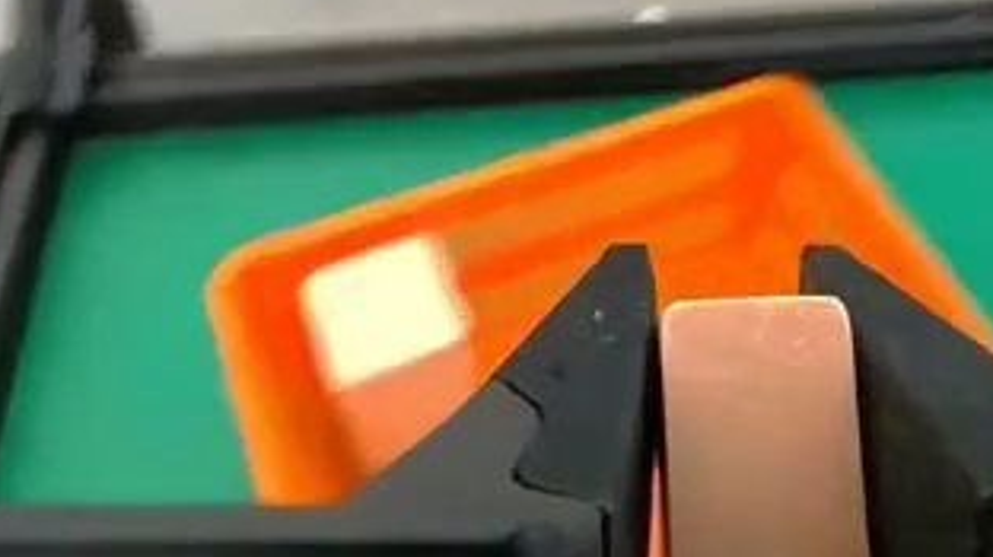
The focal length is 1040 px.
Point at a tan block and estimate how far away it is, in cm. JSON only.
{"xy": [755, 459], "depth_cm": 8.2}
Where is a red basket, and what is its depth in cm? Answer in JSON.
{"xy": [529, 268], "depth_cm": 27.4}
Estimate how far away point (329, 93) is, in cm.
33.5
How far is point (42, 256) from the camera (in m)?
0.302
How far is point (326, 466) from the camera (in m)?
0.228
